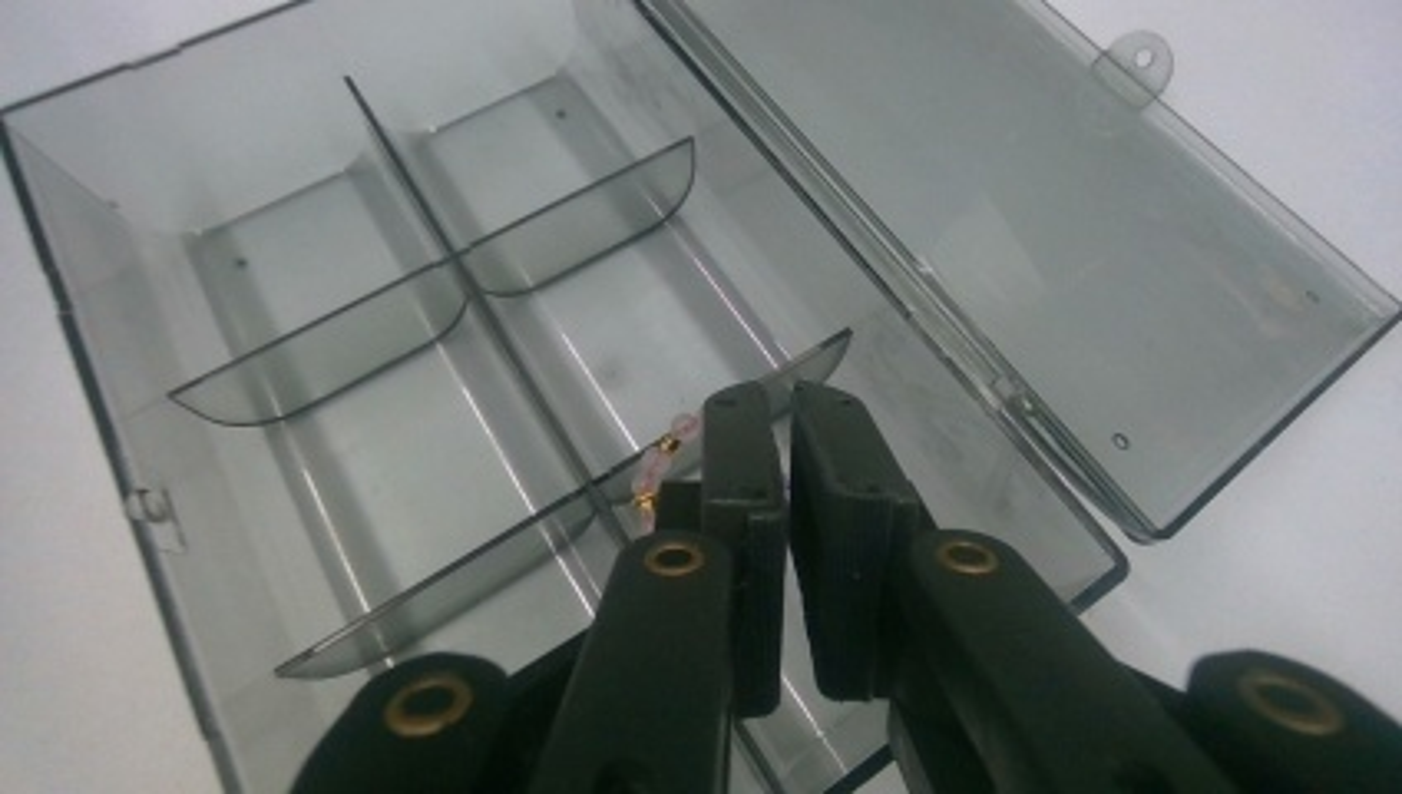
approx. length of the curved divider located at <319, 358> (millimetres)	118
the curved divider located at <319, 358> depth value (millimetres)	152
